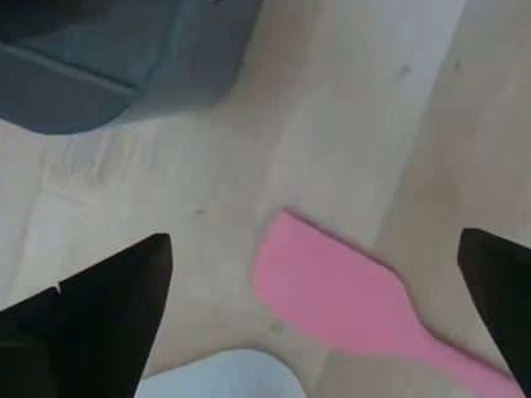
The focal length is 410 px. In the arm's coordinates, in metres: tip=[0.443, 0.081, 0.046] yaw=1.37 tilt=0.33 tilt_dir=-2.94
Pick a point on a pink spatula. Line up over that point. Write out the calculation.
Pink spatula: pixel (335, 294)
Going straight down, the gripper lands at: (318, 218)
Gap right in the image ≈ 0.007 m
Gap up in the image ≈ -0.028 m
Image right, in the arm's axes = (cos(yaw), sin(yaw)) = (cos(1.37), sin(1.37)) = (0.199, 0.980)
Image up, in the arm's axes = (-sin(yaw), cos(yaw)) = (-0.980, 0.199)
Move = gap right × image right + gap up × image up = 0.007 × (0.199, 0.980) + (-0.028) × (-0.980, 0.199) = (0.029, 0.001) m
New position = tip + move = (0.443, 0.081) + (0.029, 0.001) = (0.472, 0.082) m
Distance to move = √(0.029² + 0.001²) = 0.029 m
Lined up before the move (within 0.02 m)? 0.029 ≥ 0.02, so no
